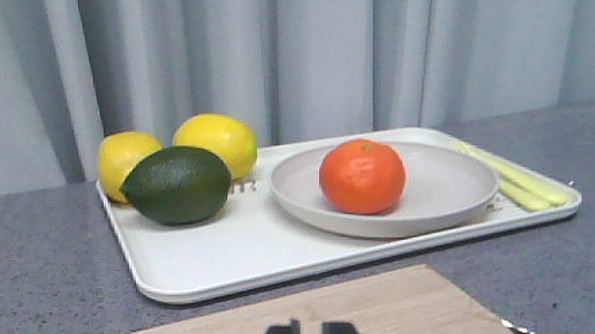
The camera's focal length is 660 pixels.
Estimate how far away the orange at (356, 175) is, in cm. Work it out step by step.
True span ≈ 7.0 cm
Edges: (319, 172), (405, 180)
Apparent span = √((405 − 319)² + (180 − 172)²) = 86 px
Distance = focal length × true span / apparent span = 660 × 7.0 / 86 = 53.7 cm
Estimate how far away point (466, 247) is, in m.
0.510
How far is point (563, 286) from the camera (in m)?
0.451
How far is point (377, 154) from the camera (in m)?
0.536
